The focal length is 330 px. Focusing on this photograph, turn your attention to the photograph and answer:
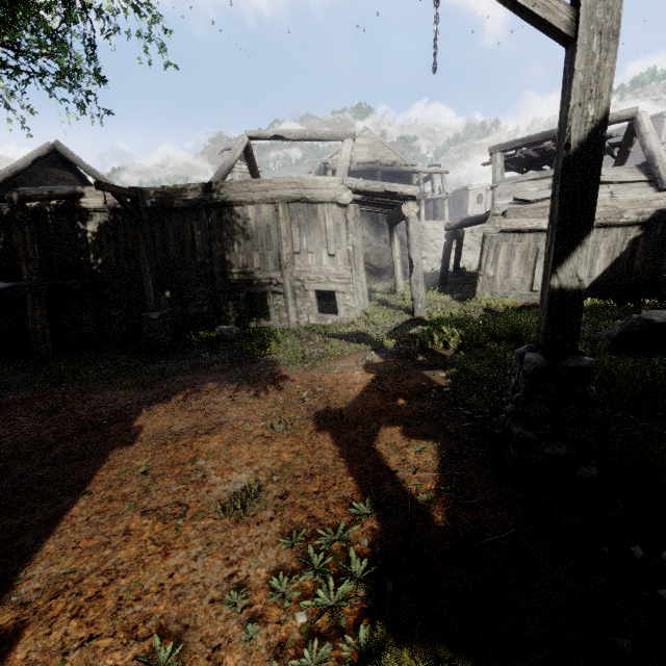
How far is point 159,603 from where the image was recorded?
8.01 ft

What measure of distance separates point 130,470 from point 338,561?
315 centimetres

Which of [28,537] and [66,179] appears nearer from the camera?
[28,537]

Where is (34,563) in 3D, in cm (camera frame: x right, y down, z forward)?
(-259, 200, 289)

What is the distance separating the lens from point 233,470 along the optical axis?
399 centimetres

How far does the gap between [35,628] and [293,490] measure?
6.92ft

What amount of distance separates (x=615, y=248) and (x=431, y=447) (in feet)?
35.8

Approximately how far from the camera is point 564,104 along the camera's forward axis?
9.39 feet

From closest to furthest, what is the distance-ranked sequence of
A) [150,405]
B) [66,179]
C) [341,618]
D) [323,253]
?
[341,618] → [150,405] → [323,253] → [66,179]

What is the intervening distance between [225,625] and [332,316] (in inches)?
390

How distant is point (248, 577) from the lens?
8.48 ft

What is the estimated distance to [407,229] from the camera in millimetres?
11219

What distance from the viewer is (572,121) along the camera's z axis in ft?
9.04

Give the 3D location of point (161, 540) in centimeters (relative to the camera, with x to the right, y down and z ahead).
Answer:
(-155, 188, 302)

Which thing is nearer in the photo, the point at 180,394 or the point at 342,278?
the point at 180,394

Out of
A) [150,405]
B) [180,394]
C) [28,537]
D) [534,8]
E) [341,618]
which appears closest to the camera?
[341,618]

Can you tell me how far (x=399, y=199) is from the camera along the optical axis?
11.4 meters

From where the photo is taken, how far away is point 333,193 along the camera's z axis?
11016 mm

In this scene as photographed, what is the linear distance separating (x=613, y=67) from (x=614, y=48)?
13cm

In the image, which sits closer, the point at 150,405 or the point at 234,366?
the point at 150,405

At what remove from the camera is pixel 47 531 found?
3320mm

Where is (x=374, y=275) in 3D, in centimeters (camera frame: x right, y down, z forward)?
(333, -467, 2695)

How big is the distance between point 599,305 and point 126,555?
1235 cm
